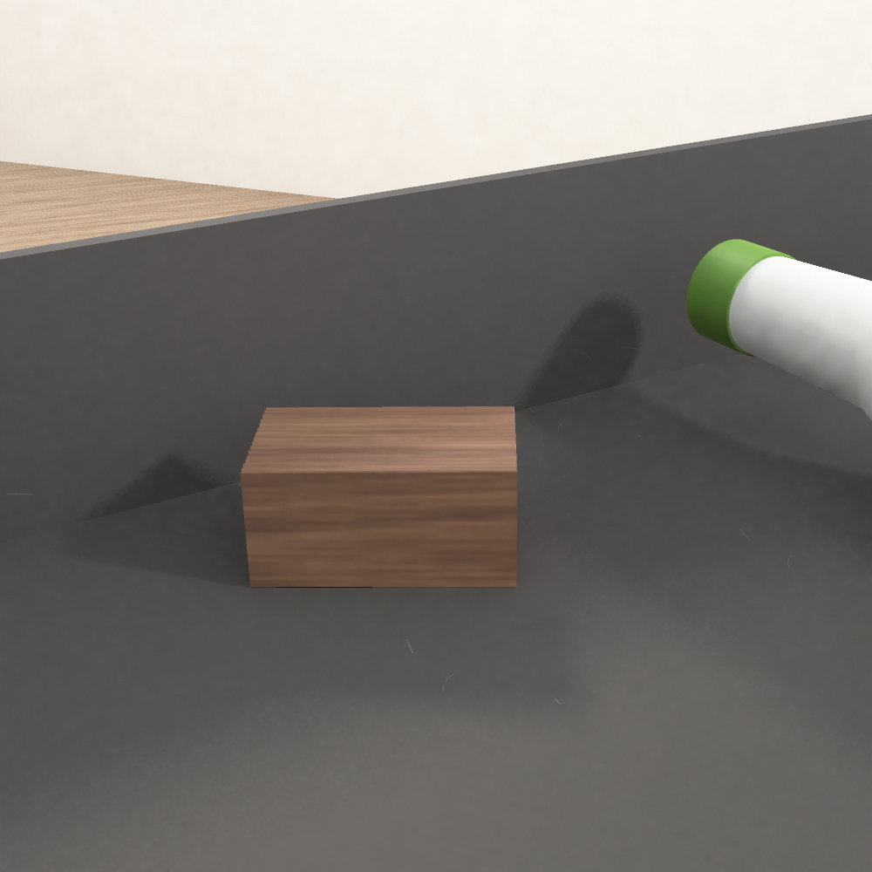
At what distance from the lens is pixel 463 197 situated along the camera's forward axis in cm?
37.4

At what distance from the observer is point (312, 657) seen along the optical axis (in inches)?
11.39

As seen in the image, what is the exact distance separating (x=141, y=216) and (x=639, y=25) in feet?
4.19

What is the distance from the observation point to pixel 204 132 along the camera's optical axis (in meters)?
3.55

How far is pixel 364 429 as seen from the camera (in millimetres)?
324

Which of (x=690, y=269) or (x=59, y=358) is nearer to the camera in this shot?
(x=59, y=358)

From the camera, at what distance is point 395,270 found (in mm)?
371

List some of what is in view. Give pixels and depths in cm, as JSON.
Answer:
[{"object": "block", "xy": [382, 498], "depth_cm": 30.5}]

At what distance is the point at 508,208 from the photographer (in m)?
0.38

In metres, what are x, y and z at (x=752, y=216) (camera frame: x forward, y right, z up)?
(0.431, 0.101, 0.070)

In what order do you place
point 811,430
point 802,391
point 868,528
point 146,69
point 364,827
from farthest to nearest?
point 146,69 > point 802,391 > point 811,430 > point 868,528 > point 364,827

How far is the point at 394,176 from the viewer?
3.33m

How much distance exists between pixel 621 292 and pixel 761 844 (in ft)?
0.70

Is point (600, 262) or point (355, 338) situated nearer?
point (355, 338)

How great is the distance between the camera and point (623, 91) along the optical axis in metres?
2.98

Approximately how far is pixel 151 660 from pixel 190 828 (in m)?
0.06

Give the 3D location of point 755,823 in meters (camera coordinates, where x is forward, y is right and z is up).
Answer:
(0.238, 0.056, -0.068)
